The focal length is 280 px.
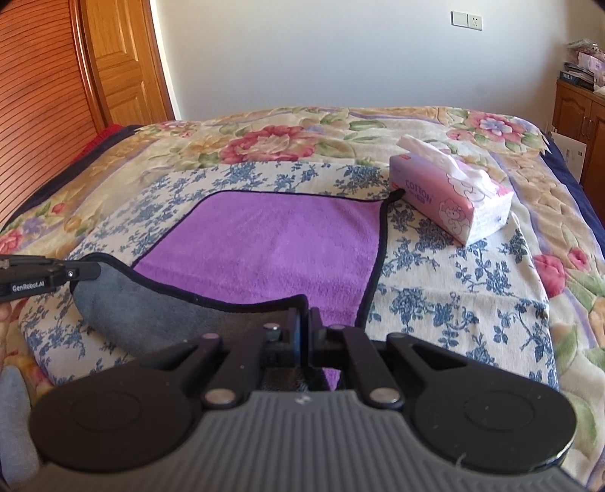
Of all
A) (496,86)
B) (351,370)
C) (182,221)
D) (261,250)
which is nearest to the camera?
(351,370)

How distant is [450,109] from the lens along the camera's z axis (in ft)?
2.28

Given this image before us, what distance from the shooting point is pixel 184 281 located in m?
0.29

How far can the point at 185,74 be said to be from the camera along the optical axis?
1569 mm

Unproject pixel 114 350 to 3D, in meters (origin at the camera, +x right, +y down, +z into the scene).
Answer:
(-0.185, 0.099, 0.213)

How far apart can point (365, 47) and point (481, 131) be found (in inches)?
38.62

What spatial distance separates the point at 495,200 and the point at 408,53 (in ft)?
4.50

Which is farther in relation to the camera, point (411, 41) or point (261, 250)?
point (411, 41)

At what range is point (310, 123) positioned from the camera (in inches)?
29.26

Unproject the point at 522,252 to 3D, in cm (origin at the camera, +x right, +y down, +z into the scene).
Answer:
(25.6, 0.5, 25.5)

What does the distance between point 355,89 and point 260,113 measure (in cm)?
80.4

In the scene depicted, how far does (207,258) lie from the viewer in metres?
0.31

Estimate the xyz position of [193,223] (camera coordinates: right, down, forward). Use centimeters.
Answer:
(-15.9, -3.6, 37.9)

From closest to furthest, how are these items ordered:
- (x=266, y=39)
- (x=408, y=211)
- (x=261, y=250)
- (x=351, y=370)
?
(x=351, y=370)
(x=261, y=250)
(x=408, y=211)
(x=266, y=39)

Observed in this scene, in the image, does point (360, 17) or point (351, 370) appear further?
point (360, 17)

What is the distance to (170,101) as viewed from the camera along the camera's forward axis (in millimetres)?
1678

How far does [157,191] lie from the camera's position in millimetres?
507

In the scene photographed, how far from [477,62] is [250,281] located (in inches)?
63.18

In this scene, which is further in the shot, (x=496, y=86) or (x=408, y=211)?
(x=496, y=86)

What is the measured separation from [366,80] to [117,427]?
5.449ft

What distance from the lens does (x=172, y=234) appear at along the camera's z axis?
36.3 centimetres

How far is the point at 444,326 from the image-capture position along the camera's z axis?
215mm

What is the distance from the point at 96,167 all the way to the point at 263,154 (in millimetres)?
559
